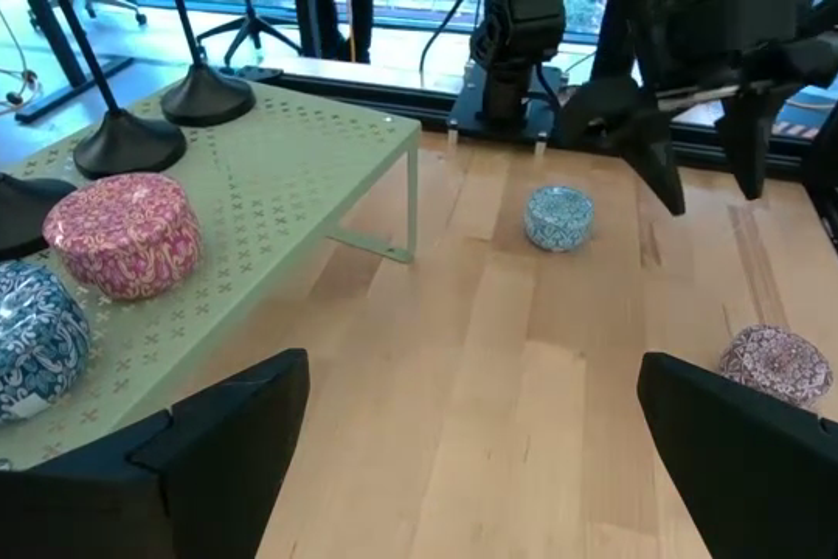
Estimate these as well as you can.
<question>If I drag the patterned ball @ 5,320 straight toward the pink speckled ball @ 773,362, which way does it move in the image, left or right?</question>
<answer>right</answer>
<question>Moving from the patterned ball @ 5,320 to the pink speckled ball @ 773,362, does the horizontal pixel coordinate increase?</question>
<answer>yes</answer>
